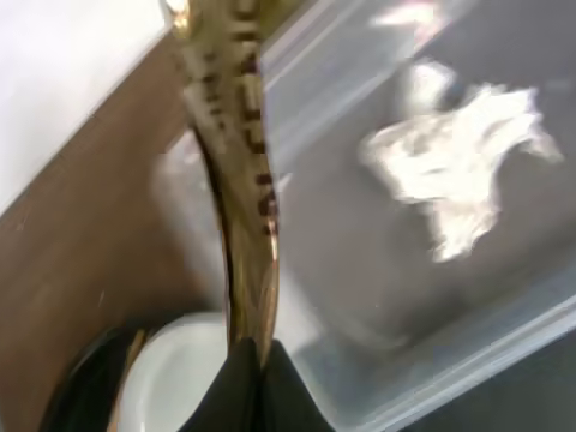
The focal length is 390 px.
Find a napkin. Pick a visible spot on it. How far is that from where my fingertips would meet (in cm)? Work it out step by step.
Where the fingertips would meet: at (256, 357), depth ≈ 9.5 cm
Napkin: at (459, 169), depth ≈ 24.4 cm
Forward = object depth − fingertip depth = 24.4 − 9.5 = 14.9 cm
Right of the fingertips ≈ 12.8 cm
Down from the fingertips ≈ -6.3 cm
Total distance = √(forward² + right² + down²) = √(14.9² + 12.8² + (-6.3)²) = 20.6 cm
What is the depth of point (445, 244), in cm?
25.2
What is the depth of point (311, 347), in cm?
27.7
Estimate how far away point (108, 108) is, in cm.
40.3
